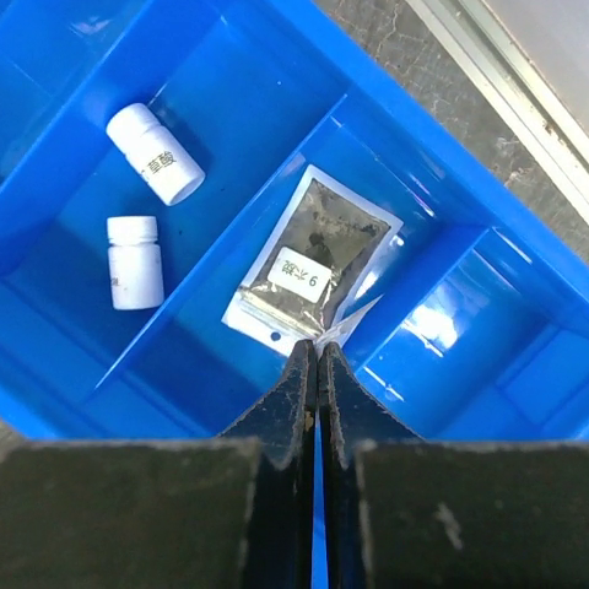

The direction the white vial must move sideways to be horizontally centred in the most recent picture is right.
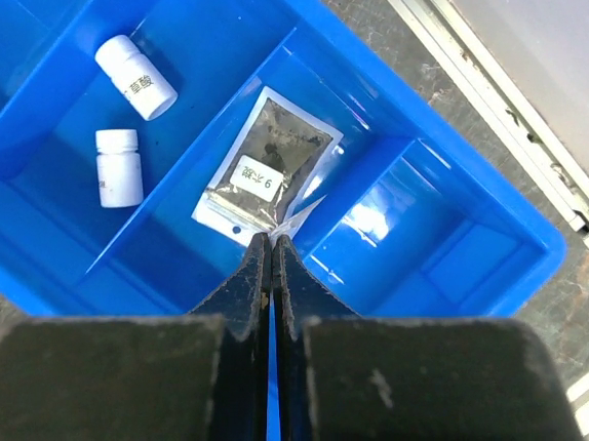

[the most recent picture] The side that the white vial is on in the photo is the left.
